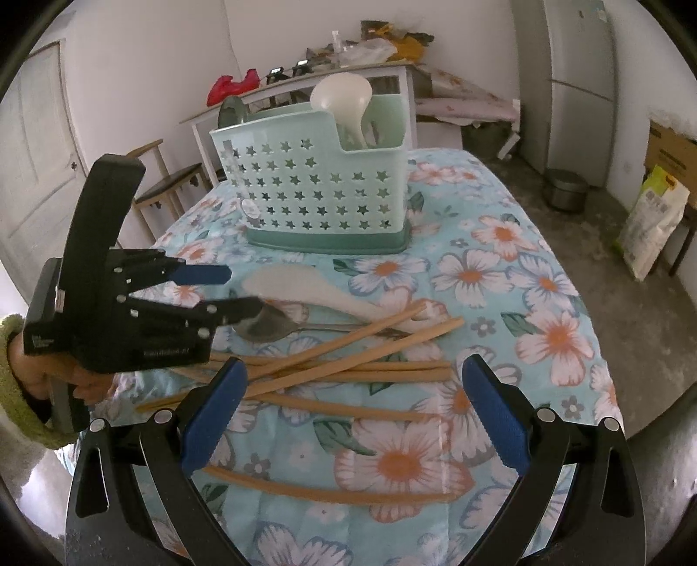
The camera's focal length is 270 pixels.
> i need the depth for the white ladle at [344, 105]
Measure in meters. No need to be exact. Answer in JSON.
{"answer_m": 0.19}
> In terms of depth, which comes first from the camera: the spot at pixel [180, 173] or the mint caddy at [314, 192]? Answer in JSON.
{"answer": "mint caddy at [314, 192]"}
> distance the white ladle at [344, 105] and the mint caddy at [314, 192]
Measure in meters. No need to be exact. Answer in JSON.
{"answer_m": 0.08}
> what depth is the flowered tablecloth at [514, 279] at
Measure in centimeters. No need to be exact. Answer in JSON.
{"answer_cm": 19}
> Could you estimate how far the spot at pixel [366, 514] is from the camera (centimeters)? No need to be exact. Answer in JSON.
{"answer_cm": 10}
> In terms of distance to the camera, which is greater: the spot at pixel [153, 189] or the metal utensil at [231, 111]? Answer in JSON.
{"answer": "spot at pixel [153, 189]"}
